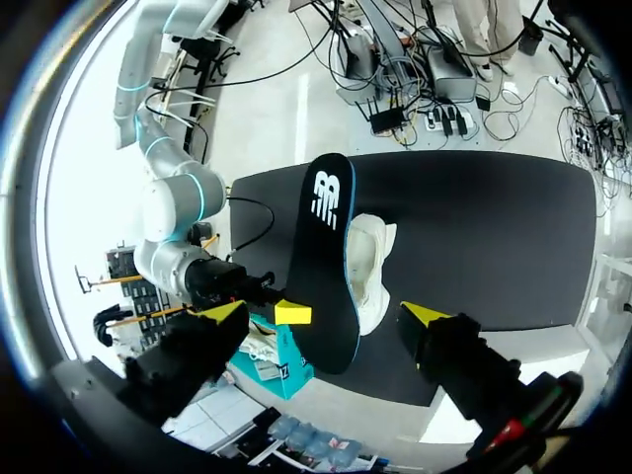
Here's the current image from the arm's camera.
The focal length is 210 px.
Tell me the distance from the viewpoint to pixel 175,147. Round it. About 14 inches
Give me the depth of pixel 383,64. Round it. About 31 inches
distance from pixel 373,91 to pixel 383,64? Round it. About 7 inches
